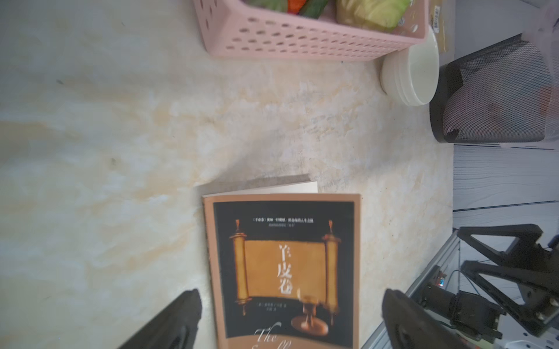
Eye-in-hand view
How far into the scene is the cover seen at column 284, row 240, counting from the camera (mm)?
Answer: Approx. 187 mm
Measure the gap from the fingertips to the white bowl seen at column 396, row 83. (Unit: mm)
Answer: Approx. 333 mm
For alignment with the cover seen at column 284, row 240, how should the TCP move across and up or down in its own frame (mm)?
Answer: 1 mm to the right; 44 mm down
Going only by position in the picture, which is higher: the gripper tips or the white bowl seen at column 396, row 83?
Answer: The white bowl seen at column 396, row 83
